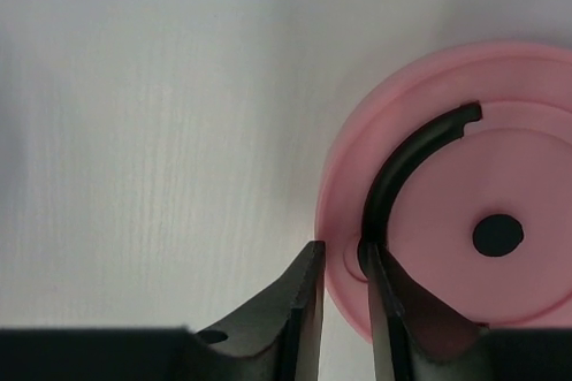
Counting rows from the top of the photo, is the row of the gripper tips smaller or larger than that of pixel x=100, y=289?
smaller

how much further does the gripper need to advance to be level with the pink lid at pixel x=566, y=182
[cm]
1.7 cm

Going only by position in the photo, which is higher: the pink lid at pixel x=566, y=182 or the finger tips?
the pink lid at pixel x=566, y=182

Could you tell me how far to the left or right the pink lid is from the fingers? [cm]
right: 7.4 cm

